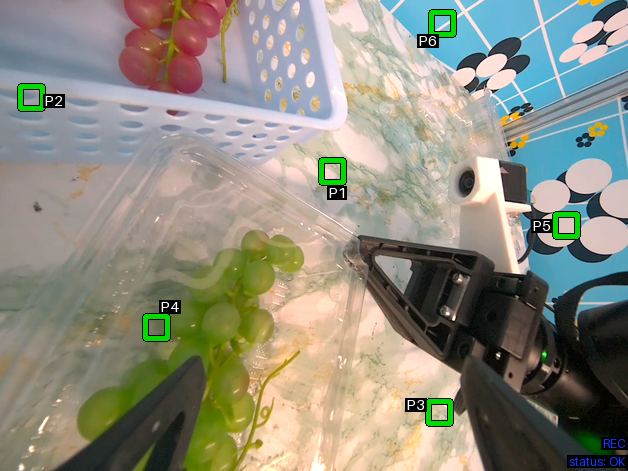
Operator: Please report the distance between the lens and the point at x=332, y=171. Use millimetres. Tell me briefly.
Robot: It's about 259 millimetres away.
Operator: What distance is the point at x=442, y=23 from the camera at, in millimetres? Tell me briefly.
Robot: 433 millimetres from the camera.
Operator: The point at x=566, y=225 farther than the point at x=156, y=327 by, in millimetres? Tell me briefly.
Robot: By about 452 millimetres.
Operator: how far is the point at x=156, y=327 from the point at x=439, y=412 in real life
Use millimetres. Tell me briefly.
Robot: Estimated: 302 millimetres.
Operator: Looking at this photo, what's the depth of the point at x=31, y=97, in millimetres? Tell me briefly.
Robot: Roughly 87 millimetres from the viewpoint.
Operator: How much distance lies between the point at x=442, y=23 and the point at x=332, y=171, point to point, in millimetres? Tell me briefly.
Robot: approx 394 millimetres
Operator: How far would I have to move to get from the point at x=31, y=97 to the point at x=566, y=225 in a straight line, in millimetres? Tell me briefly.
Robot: Looks like 877 millimetres.
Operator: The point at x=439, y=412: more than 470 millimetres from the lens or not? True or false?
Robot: False.
